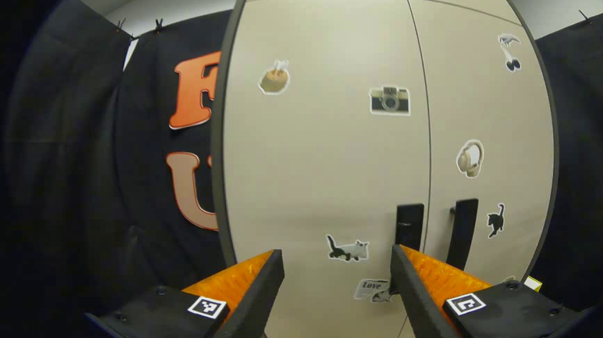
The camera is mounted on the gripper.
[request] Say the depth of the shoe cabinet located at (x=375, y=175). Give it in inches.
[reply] 9.7
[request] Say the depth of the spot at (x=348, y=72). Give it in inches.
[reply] 9.5
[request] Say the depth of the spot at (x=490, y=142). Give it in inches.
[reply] 8.5
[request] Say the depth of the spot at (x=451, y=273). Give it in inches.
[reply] 3.7
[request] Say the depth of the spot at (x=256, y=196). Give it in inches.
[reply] 10.7
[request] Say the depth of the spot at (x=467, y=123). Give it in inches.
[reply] 8.7
